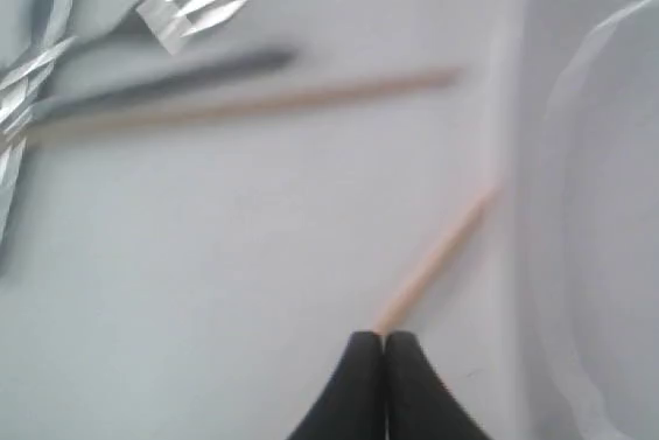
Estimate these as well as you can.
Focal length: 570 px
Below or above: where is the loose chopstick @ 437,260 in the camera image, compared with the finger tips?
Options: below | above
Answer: above
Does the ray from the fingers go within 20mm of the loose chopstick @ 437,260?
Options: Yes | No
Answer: No
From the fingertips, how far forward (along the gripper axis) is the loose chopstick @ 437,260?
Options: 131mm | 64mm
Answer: 131mm
